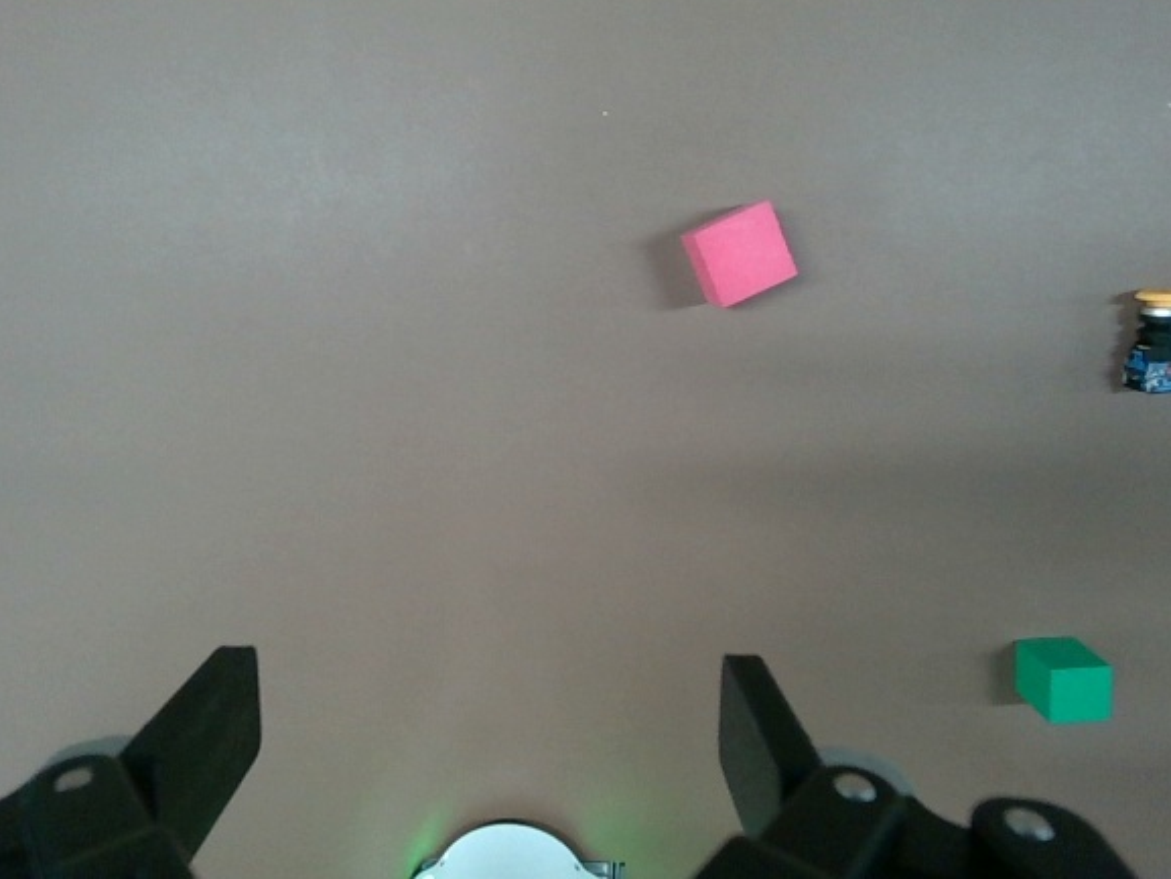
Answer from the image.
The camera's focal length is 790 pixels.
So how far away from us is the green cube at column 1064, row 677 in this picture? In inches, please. 25.4 in
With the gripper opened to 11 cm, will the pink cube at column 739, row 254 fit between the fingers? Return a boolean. True
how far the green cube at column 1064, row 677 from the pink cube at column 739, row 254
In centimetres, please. 44.9 cm
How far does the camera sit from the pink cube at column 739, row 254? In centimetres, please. 57.3 cm
